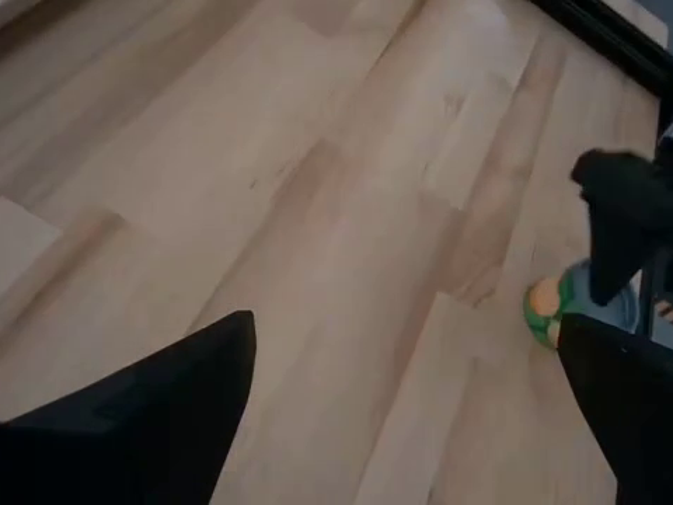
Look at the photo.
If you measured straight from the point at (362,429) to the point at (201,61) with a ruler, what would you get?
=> 30.0 cm.
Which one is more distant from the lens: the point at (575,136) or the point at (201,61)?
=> The point at (575,136).
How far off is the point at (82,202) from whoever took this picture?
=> 29.6 cm.
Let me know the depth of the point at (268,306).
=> 30.8 cm.
